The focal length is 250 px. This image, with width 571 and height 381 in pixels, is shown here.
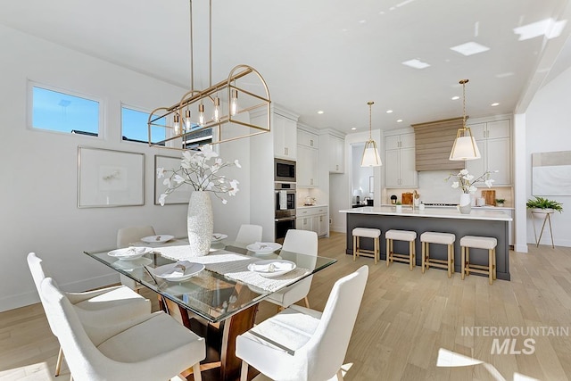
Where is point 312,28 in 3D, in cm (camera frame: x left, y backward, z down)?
(-28, -254, -163)

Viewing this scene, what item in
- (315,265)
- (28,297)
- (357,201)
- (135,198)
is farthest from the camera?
(357,201)

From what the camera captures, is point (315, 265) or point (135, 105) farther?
point (135, 105)

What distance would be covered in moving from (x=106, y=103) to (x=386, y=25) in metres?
3.47

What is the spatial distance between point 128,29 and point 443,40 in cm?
334

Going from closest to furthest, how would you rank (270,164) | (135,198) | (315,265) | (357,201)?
(315,265), (135,198), (270,164), (357,201)

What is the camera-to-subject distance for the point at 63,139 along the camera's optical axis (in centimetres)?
297

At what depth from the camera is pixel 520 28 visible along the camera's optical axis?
8.23 ft

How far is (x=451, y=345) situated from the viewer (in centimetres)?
198

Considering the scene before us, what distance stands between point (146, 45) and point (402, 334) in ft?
12.9

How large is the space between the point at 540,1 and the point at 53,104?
16.4 feet

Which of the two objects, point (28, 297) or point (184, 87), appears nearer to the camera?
point (28, 297)

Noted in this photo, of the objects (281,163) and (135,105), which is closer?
(135,105)

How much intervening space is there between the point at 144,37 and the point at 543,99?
7393 mm

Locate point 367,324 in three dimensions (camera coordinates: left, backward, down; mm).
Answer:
(-753, -2320, 1235)

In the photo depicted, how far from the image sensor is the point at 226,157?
4.69 meters

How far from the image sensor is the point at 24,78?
107 inches

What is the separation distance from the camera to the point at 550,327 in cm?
220

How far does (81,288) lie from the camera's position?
3.08 m

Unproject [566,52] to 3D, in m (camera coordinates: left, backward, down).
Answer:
(-4.92, -4.40, -2.42)

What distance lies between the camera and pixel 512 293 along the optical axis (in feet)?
9.71

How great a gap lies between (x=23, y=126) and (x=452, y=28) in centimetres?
460

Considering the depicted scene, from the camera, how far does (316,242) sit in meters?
2.36
